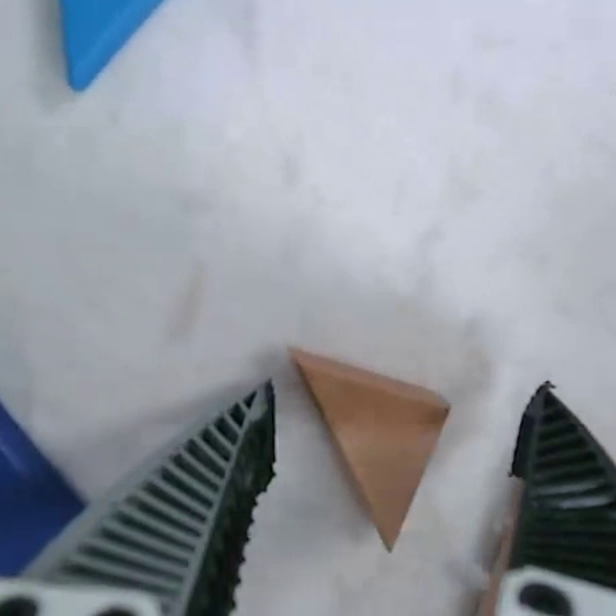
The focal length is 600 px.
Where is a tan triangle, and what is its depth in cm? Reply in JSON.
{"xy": [386, 422], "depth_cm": 11.7}
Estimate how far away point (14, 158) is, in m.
0.103
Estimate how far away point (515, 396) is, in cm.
13.1
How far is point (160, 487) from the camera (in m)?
0.092
